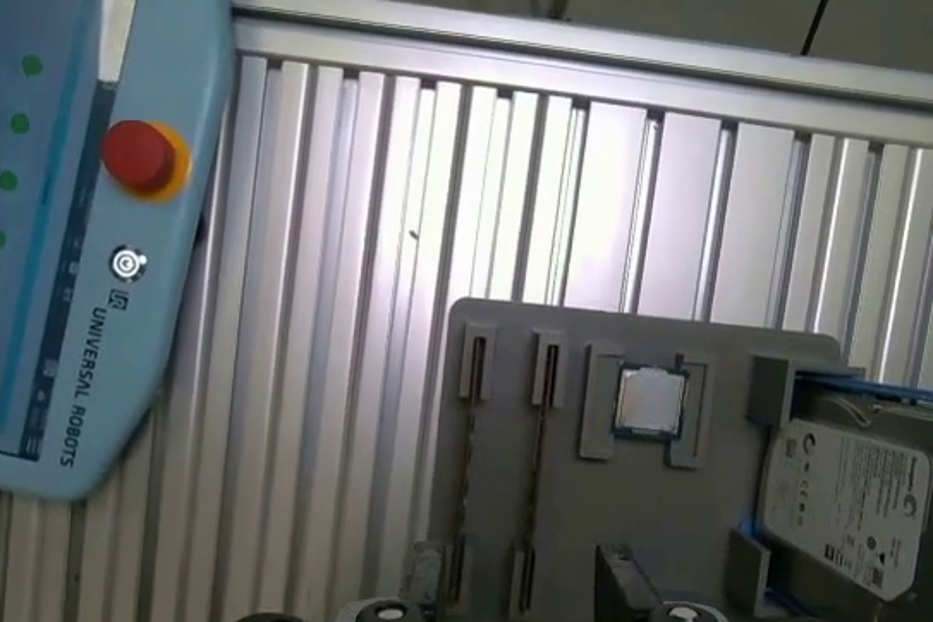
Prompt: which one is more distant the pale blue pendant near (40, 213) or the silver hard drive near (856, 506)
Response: pale blue pendant

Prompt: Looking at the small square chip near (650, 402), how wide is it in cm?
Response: 3.4

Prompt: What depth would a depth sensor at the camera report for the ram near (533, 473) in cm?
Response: 35.6

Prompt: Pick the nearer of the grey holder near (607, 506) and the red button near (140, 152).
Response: red button

